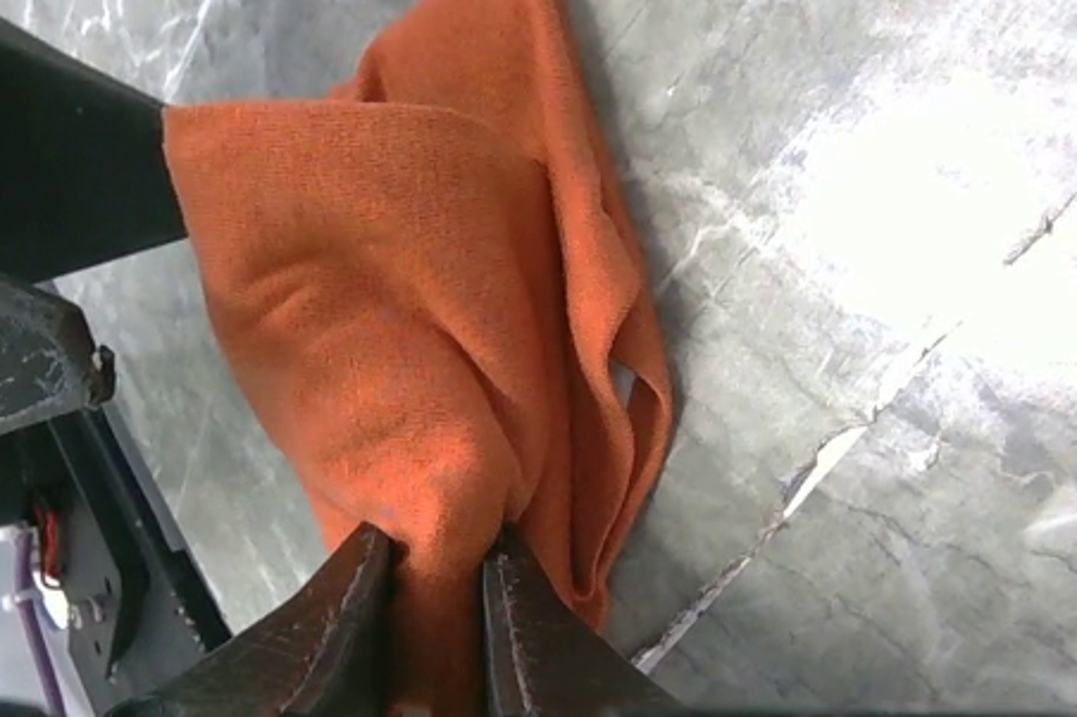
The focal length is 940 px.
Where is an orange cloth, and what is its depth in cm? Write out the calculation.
Location: (415, 239)
Endpoints: (254, 407), (647, 284)
Size in the image = sqrt((647 - 254)^2 + (407 - 284)^2) = 412 px
Physical size: about 6.0 cm
Distance = focal length * physical size / size in the image = 940 * 6.0 / 412 = 13.7 cm
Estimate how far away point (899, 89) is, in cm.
10.4
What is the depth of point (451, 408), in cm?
12.8
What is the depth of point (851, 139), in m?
0.11
